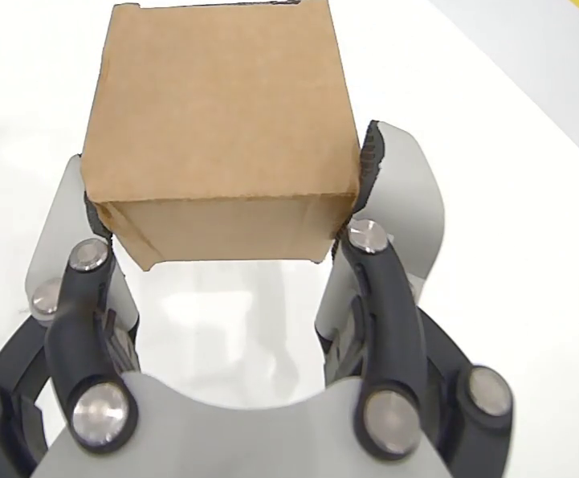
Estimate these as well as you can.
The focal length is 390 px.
Q: Can you tell if the carton at x=222, y=121 is closer to the camera than the spot at pixel x=154, y=349?
A: yes
Q: How far apart are the carton at x=222, y=121 and the spot at pixel x=154, y=349 in real space, point to point?
A: 19.6 cm
Q: Say how far the spot at pixel x=228, y=101 is from the spot at pixel x=177, y=184.
A: 2.8 cm
Q: distance camera the spot at pixel x=521, y=122
A: 36.6 cm
Q: need distance the spot at pixel x=214, y=128 to the spot at pixel x=521, y=122
A: 36.6 cm
Q: Is the gap between the camera and the spot at pixel x=172, y=194 smaller than 20 cm?
A: yes
